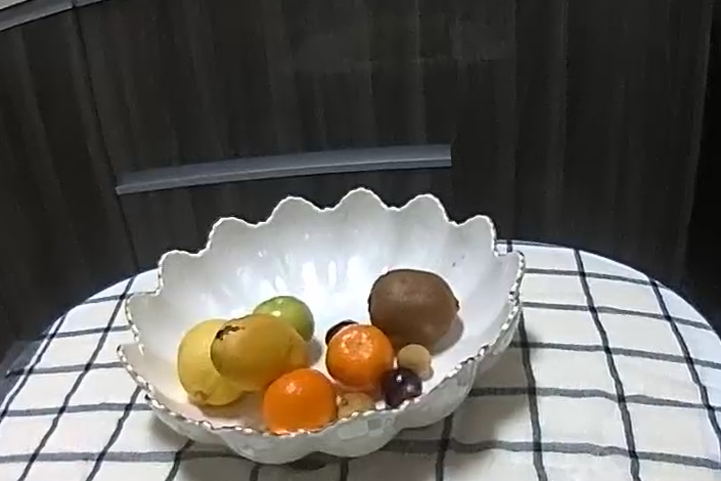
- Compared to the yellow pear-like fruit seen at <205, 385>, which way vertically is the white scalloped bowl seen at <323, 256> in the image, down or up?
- Up
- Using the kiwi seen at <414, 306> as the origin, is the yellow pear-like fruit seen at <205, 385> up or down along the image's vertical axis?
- Down
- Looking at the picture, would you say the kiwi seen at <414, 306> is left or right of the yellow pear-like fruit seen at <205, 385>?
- Right
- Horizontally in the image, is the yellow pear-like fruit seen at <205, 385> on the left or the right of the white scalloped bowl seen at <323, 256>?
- Left
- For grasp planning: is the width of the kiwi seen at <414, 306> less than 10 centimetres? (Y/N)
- Y
